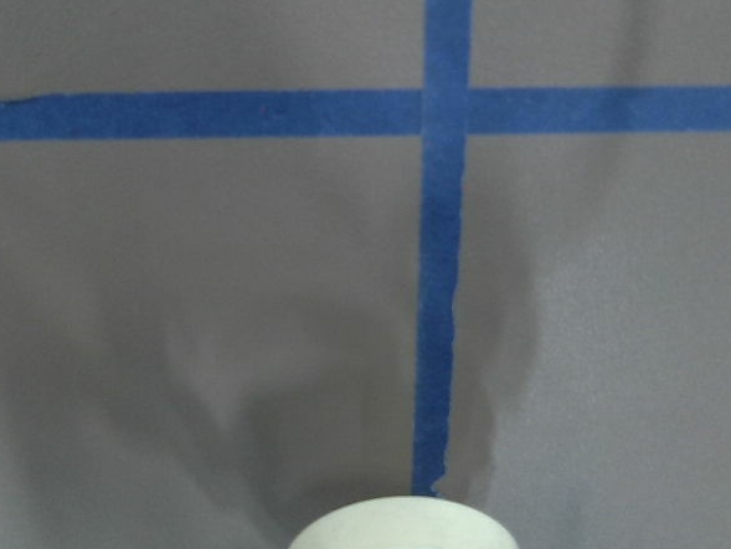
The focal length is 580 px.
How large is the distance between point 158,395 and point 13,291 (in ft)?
0.147

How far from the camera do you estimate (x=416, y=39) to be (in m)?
0.124

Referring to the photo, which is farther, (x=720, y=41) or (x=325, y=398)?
(x=325, y=398)

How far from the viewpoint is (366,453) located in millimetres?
164

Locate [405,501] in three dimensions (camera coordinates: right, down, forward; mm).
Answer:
(9, 50, 128)

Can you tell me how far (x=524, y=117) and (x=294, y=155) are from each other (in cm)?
5.3

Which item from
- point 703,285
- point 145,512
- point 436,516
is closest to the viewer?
point 436,516

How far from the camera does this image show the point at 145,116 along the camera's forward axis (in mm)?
128

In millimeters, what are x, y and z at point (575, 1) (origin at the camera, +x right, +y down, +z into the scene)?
(44, -57, 122)

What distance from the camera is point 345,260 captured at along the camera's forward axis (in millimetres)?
142

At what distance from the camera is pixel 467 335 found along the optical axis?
0.151m

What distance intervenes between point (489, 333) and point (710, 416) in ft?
0.228

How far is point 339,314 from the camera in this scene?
0.148m

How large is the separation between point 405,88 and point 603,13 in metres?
0.044

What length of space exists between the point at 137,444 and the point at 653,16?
16.6 cm

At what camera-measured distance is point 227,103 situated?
0.419 ft

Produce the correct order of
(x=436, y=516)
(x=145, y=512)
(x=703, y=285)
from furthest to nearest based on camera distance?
(x=145, y=512)
(x=703, y=285)
(x=436, y=516)

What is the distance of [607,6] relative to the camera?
122mm

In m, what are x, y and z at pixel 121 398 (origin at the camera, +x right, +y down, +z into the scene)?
(-0.066, 0.034, 0.155)

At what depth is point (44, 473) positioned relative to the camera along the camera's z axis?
0.538ft

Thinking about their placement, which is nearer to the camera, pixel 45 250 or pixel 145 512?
pixel 45 250

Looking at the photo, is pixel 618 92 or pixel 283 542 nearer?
pixel 618 92

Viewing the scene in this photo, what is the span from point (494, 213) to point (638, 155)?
1.38 inches
